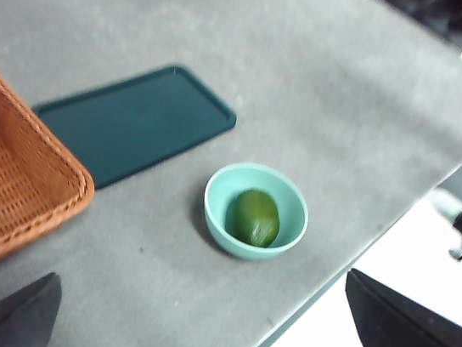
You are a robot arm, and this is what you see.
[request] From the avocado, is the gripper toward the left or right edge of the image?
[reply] left
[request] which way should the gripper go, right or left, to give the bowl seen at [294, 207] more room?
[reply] left
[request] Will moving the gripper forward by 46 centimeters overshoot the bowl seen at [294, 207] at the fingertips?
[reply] yes
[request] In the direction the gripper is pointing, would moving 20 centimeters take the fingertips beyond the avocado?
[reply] no
